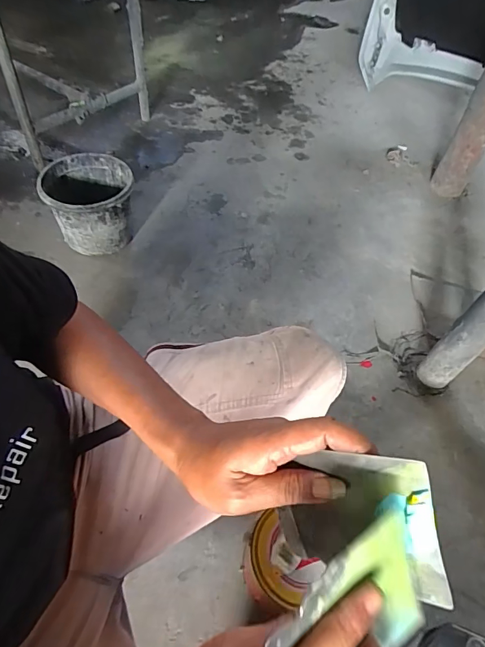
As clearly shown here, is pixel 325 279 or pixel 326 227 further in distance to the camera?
pixel 326 227

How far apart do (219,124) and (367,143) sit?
0.617 m

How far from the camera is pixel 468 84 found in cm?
161.9

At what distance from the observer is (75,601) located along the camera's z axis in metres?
0.428

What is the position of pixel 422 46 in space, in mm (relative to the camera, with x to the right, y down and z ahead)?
(698, -1072, 1603)

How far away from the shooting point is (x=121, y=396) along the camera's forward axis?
1.236 feet

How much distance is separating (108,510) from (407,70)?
75.72 inches

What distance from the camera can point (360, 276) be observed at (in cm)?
119.1

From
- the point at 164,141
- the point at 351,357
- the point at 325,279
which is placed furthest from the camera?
the point at 164,141

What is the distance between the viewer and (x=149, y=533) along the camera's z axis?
0.475 metres

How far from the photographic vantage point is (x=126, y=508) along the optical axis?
48.3 cm

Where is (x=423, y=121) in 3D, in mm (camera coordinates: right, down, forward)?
(756, -846, 1732)

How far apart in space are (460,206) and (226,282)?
90.8 centimetres

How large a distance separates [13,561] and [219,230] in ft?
3.445

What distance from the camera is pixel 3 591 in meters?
0.344

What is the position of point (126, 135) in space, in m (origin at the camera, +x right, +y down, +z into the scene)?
(-0.426, -0.685, 1.513)

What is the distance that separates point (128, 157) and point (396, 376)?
110.1 centimetres

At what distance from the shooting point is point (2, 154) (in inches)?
54.81

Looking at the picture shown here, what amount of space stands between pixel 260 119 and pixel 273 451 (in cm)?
166.2

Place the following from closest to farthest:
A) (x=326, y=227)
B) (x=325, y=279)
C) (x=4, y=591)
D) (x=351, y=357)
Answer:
(x=4, y=591) < (x=351, y=357) < (x=325, y=279) < (x=326, y=227)

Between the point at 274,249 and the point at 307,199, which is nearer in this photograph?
the point at 274,249

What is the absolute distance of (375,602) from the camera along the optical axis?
22.5 cm
